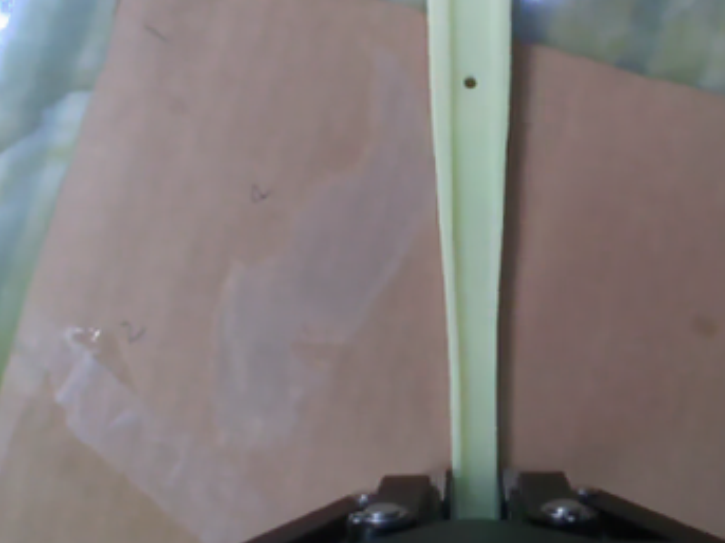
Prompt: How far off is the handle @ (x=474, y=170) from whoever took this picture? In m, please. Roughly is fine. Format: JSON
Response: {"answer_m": 0.26}

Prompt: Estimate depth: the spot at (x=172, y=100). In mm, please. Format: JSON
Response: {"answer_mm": 274}

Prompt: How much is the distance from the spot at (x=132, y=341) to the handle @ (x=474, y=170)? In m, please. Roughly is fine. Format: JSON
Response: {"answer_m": 0.10}

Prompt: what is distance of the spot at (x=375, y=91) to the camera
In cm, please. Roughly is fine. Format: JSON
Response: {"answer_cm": 27}

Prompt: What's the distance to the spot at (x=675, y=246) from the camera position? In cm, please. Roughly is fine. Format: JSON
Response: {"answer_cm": 26}

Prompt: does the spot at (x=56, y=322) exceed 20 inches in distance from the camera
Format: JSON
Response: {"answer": false}

